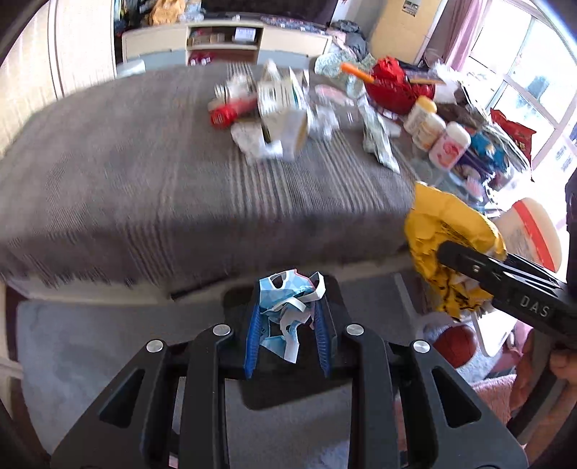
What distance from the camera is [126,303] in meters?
0.422

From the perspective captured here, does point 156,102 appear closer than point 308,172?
No

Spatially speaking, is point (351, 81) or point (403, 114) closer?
point (403, 114)

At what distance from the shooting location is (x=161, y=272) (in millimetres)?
260

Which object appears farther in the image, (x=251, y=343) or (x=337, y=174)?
(x=337, y=174)

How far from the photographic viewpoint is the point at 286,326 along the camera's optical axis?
10.9 centimetres

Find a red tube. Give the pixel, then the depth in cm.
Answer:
[231, 112], 26.7 cm

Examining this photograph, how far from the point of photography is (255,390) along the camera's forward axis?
9.79 inches

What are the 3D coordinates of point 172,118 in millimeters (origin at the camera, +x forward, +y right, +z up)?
(277, -181, 176)

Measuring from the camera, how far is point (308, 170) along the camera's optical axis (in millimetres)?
266

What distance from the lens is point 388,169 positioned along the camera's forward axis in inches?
12.43

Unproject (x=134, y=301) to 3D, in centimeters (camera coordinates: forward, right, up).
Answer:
(42.5, -37.4, -16.6)

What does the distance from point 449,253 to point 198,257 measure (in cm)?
25.5

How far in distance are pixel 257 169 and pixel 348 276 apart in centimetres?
45.7

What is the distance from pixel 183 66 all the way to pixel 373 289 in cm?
85.0

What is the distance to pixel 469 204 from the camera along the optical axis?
366 mm

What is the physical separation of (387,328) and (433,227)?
0.531 meters

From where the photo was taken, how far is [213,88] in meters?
0.358
